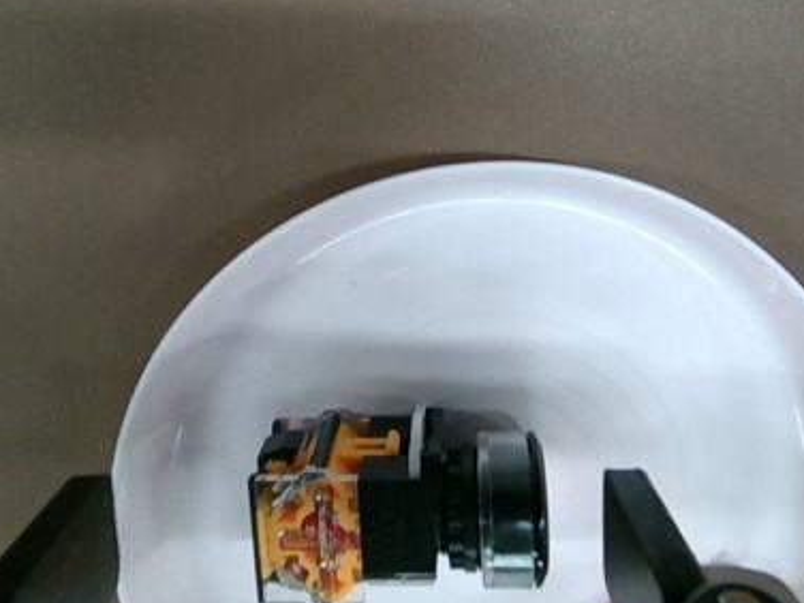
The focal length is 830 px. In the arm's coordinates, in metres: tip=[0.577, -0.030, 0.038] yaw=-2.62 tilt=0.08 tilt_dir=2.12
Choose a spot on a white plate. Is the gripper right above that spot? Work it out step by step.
White plate: at (582, 289)
Where the gripper would land: (367, 390)
Offset right in the picture ≈ 0.052 m
Offset up in the picture ≈ 0.027 m
Picture right, in the arm's axes = (cos(yaw), sin(yaw)) = (cos(-2.62), sin(-2.62)) = (-0.867, -0.498)
Picture up, in the arm's axes = (-sin(yaw), cos(yaw)) = (0.498, -0.867)
Move = offset right · picture right + offset up · picture up = 0.052 · (-0.867, -0.498) + 0.027 · (0.498, -0.867) = (-0.032, -0.049) m
Goal = tip + move = (0.577, -0.030) + (-0.032, -0.049) = (0.545, -0.079) m
Length of the move = √((-0.032)² + (-0.049)²) = 0.059 m
Lined up (within 0.02 m)? 0.059 ≥ 0.02, so no
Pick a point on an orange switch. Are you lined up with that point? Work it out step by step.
Orange switch: at (390, 505)
Where the gripper would land: (367, 390)
Offset right in the picture ≈ 0.005 m
Offset up in the picture ≈ -0.015 m
Picture right, in the arm's axes = (cos(yaw), sin(yaw)) = (cos(-2.62), sin(-2.62)) = (-0.867, -0.498)
Picture up, in the arm's axes = (-sin(yaw), cos(yaw)) = (0.498, -0.867)
Move = offset right · picture right + offset up · picture up = 0.005 · (-0.867, -0.498) + (-0.015) · (0.498, -0.867) = (-0.012, 0.011) m
Goal = tip + move = (0.577, -0.030) + (-0.012, 0.011) = (0.565, -0.019) m
Length of the move = √((-0.012)² + 0.011²) = 0.016 m
Lined up (within 0.02 m)? 0.016 < 0.02, so yes
